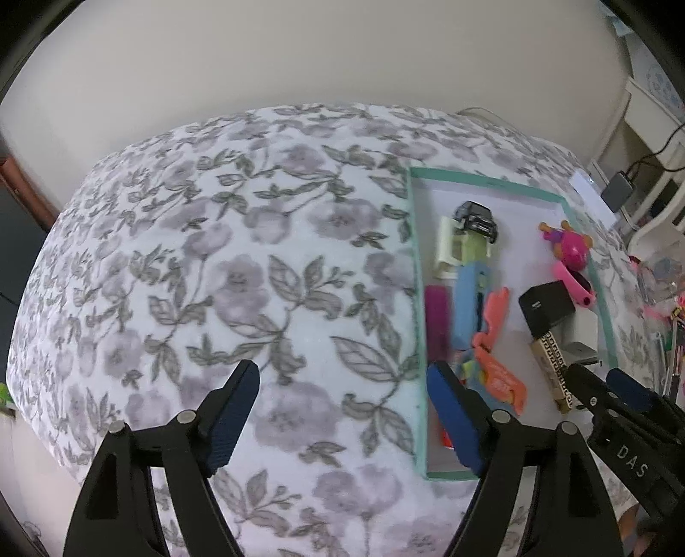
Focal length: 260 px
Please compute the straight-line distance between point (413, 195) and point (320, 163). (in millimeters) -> ~128mm
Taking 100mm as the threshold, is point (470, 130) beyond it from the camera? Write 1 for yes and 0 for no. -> 1
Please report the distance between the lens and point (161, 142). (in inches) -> 15.9in.
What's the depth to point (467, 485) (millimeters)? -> 152mm or so.
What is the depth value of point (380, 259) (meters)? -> I'd estimate 0.244m.
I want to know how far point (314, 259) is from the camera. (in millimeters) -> 248mm or so.
